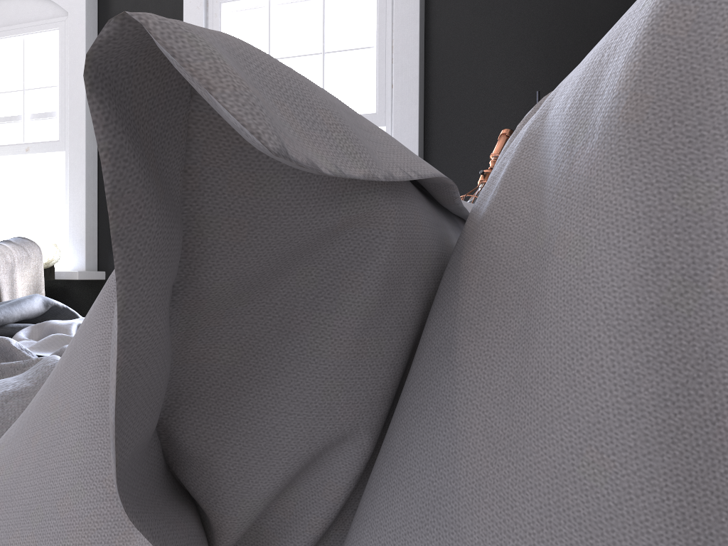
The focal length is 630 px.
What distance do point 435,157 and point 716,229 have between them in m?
4.14

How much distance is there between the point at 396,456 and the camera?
12.8 inches

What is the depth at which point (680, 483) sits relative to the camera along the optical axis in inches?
8.5

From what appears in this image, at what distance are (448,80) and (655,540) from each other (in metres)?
4.29

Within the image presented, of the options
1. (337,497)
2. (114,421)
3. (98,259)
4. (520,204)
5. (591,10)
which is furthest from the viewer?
(98,259)

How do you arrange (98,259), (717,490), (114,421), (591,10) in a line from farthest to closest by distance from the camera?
1. (98,259)
2. (591,10)
3. (114,421)
4. (717,490)

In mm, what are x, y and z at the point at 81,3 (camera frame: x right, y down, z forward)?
(-2281, -2279, 5087)

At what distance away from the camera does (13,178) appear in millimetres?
5503

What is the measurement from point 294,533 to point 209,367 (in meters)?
0.11

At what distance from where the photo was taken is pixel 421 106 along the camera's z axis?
423 centimetres

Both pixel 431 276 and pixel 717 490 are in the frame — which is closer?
pixel 717 490

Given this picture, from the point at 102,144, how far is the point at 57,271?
5.36 metres

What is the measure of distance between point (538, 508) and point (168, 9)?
5484 mm

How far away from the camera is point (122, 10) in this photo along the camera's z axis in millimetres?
5121

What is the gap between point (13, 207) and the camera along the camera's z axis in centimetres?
550

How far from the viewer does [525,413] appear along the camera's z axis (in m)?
0.26

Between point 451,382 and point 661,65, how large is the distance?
0.53ft

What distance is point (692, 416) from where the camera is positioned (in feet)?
0.72

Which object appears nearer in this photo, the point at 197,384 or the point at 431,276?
the point at 197,384

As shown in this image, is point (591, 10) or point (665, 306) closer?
point (665, 306)

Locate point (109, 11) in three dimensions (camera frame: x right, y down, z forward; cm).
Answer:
(-209, -225, 517)

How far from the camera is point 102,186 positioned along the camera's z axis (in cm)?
521

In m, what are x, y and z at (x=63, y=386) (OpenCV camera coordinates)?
(-0.21, 0.07, 0.44)
